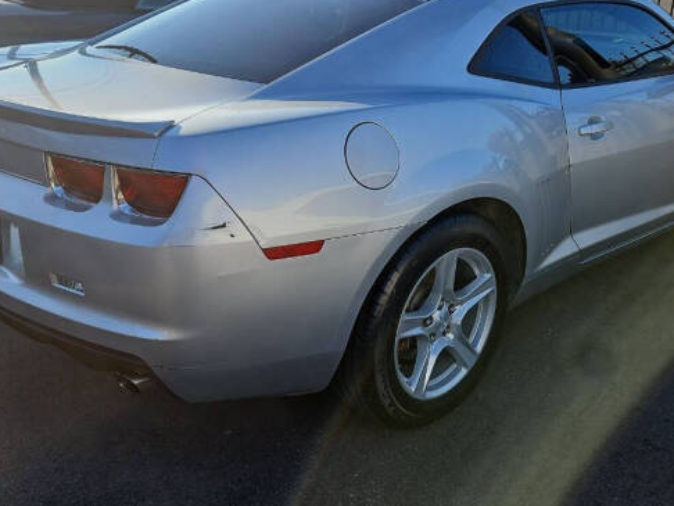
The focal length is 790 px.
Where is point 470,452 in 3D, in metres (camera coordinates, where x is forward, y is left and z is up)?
(2.79, -0.48, -0.71)

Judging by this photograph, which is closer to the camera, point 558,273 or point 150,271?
point 150,271

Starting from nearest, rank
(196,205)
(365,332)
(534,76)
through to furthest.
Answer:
1. (196,205)
2. (365,332)
3. (534,76)

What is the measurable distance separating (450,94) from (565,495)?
140 cm

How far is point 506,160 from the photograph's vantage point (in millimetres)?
2796

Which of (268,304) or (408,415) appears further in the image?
(408,415)

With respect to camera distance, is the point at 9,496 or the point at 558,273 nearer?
the point at 9,496

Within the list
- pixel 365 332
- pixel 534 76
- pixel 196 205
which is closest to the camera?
pixel 196 205

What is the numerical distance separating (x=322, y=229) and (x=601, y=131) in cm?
150

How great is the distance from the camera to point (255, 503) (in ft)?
8.41

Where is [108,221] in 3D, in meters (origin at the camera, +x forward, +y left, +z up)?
(2.23, 0.63, 0.09)

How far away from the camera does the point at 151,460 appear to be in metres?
2.77

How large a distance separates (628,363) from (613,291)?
74 centimetres

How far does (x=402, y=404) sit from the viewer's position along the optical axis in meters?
2.77

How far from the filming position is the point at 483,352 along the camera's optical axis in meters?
3.03

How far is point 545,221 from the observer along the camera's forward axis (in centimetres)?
308

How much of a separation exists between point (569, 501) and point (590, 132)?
1.46 m

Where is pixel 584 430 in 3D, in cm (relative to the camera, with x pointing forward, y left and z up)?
(290, -92, -66)

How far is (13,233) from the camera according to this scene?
249cm

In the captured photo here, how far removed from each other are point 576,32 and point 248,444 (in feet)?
7.11

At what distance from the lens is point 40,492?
2.61 meters

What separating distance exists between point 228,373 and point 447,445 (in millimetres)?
923

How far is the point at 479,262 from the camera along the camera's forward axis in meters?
2.89
